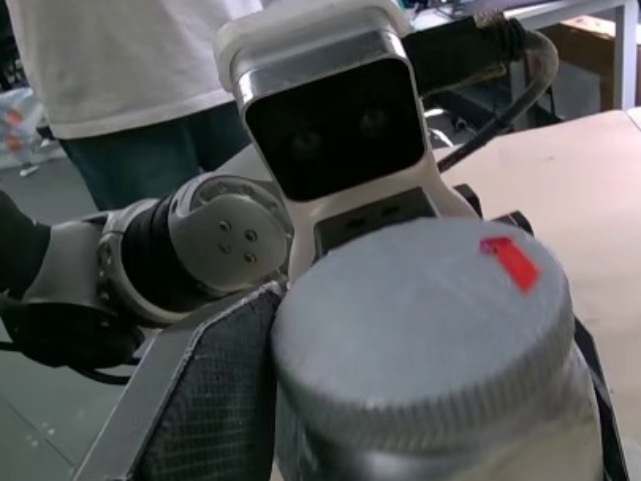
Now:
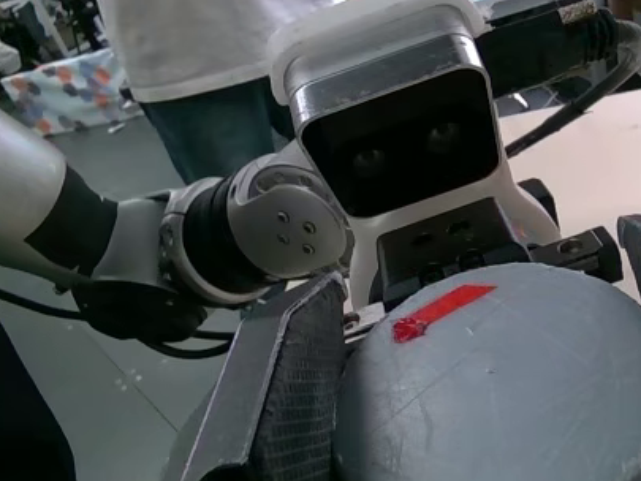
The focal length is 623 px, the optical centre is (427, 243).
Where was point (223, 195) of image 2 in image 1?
[164, 211]
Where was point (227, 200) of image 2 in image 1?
[168, 215]
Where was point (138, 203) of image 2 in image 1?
[73, 226]
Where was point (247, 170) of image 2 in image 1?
[188, 186]
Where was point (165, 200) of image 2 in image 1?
[101, 222]
